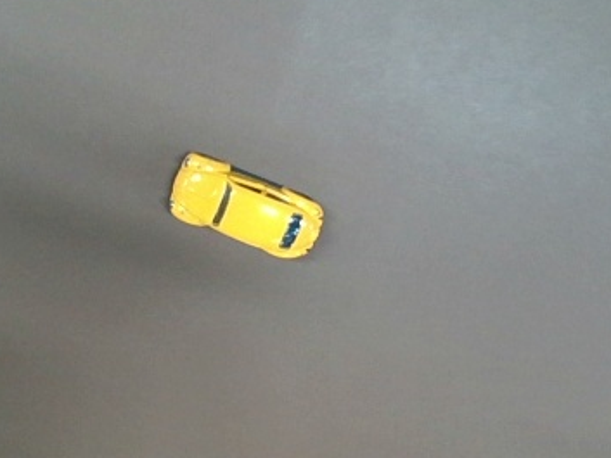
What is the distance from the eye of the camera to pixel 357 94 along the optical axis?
458mm

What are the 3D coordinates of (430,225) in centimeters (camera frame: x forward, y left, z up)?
(47.6, -8.8, 0.2)

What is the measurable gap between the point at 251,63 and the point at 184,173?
88 millimetres

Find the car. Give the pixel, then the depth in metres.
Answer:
(246, 208), 0.432 metres

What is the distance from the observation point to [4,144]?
46.3 centimetres

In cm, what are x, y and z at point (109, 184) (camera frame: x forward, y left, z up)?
(46.9, 13.6, 3.1)

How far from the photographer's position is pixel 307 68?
455 mm

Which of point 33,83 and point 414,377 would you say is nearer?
point 33,83

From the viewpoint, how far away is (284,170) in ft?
1.537

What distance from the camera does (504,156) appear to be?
18.38 inches

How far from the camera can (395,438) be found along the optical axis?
0.508 meters

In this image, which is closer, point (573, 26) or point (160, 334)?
point (573, 26)

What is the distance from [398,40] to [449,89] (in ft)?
0.153

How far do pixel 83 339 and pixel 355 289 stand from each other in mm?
204

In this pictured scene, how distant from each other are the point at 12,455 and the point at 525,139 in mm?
450

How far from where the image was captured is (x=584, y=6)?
1.468ft

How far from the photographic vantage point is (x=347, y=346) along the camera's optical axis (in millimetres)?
494
